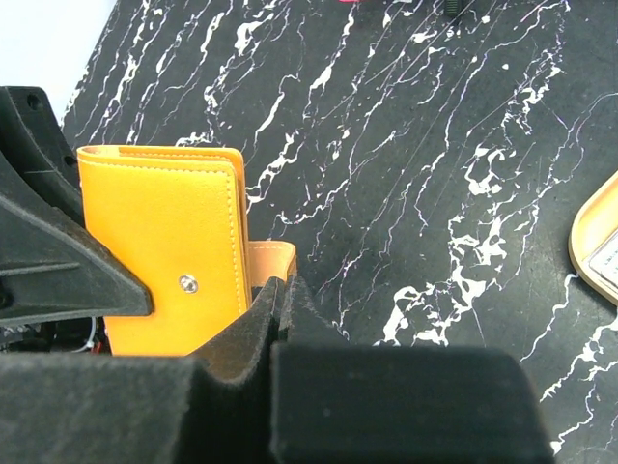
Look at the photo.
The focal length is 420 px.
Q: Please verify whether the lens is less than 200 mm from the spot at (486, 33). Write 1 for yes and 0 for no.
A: 0
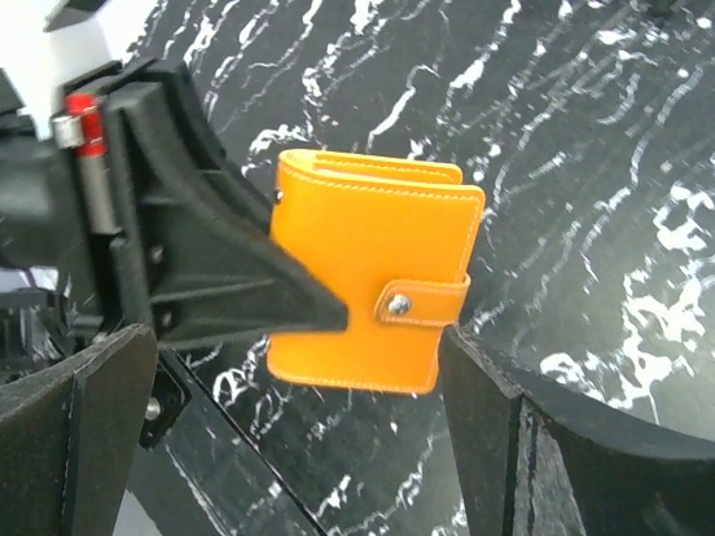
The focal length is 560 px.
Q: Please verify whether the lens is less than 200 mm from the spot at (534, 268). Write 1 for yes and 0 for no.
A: 0
